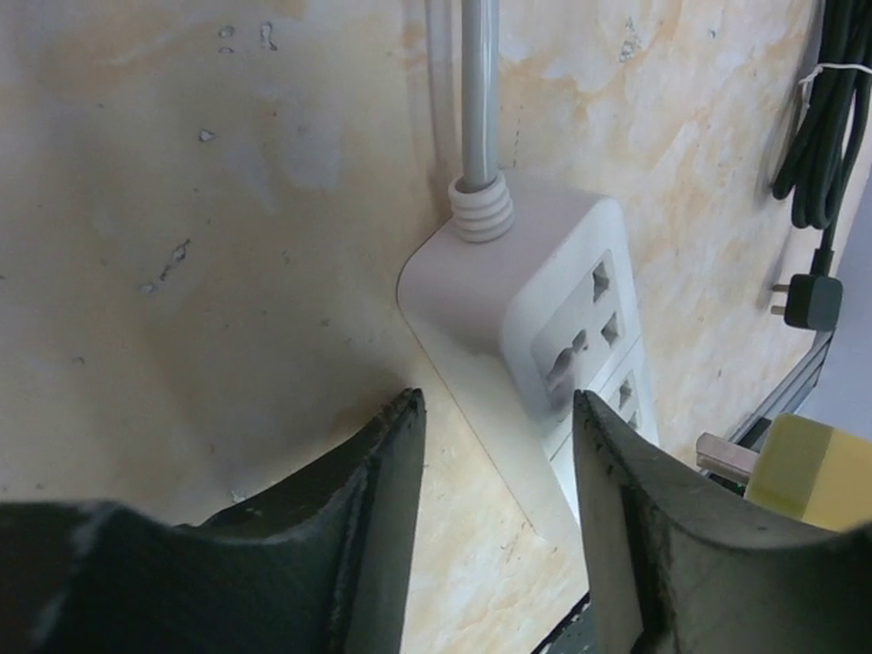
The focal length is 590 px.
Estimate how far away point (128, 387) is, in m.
0.097
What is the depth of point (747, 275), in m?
0.343
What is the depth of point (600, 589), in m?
0.097
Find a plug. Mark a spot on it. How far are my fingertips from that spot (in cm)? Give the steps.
Where the fingertips would meet: at (497, 403), depth ≈ 14.9 cm
Plug: at (811, 309), depth ≈ 36.9 cm
Ahead = object depth − fingertip depth = 36.9 − 14.9 = 22.0 cm
Right of the fingertips ≈ 19.8 cm
Down from the fingertips ≈ -3.0 cm
Straight-line distance = √(ahead² + right² + down²) = √(22.0² + 19.8² + (-3.0)²) = 29.7 cm
